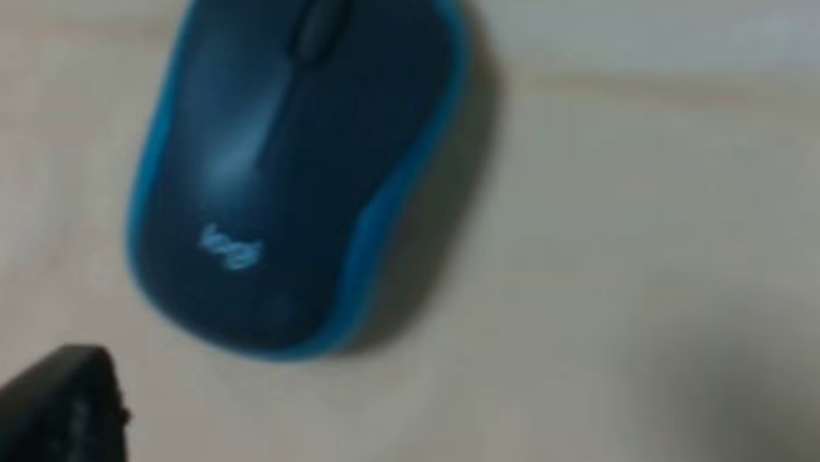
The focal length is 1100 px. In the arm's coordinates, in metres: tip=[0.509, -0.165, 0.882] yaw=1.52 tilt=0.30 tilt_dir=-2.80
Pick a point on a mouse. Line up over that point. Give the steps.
Mouse: pixel (311, 93)
Spot straight below the gripper: (562, 200)
Offset right in the image ~ -0.050 m
Offset up in the image ~ 0.026 m
Image right, in the arm's axes = (cos(yaw), sin(yaw)) = (cos(1.52), sin(1.52)) = (0.051, 0.999)
Image up, in the arm's axes = (-sin(yaw), cos(yaw)) = (-0.999, 0.051)
Move = offset right * image right + offset up * image up = -0.050 * (0.051, 0.999) + 0.026 * (-0.999, 0.051) = (-0.029, -0.049) m
Goal = tip + move = (0.509, -0.165) + (-0.029, -0.049) = (0.480, -0.214) m
Distance to move = sqrt((-0.029)**2 + (-0.049)**2) = 0.057 m
Already lined up (within 0.02 m)? 0.057 >= 0.02, so no
